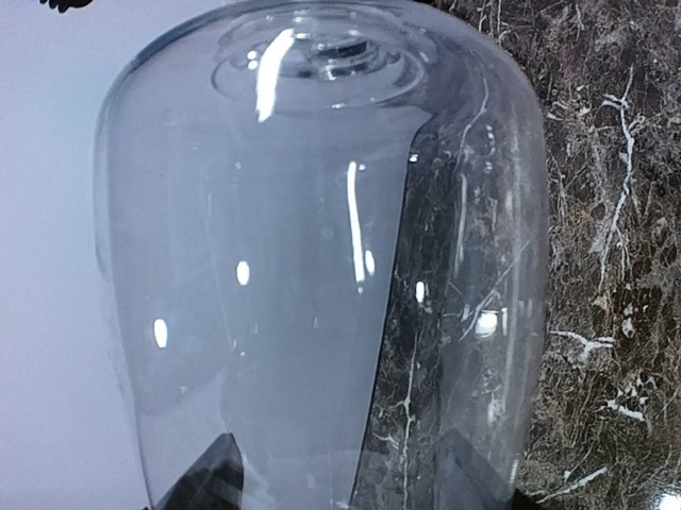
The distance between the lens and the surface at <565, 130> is 324 mm.
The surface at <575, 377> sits 269 mm from the camera.
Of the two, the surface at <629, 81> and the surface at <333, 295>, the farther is the surface at <333, 295>.
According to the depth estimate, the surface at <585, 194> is 295 mm from the camera.
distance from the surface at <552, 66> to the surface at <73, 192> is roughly 641 mm
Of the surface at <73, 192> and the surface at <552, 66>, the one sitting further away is the surface at <73, 192>.
